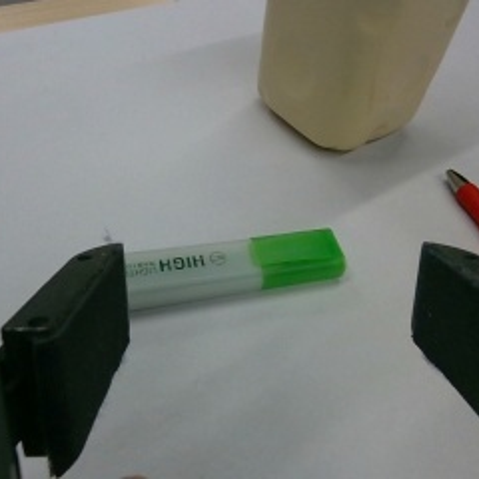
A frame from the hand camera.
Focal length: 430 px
**How wide must the gripper open to fit around the bright green cap located at 298,258?
1) 4 cm
2) 2 cm
3) 1 cm**
2)

**Checking: how far is the bright green cap located at 298,258 from my camera right now?
1) 13 cm
2) 19 cm
3) 8 cm**
2)

**Longest side of the bright green cap located at 298,258 — how long?
1) 4 cm
2) 2 cm
3) 8 cm
4) 16 cm**
1)

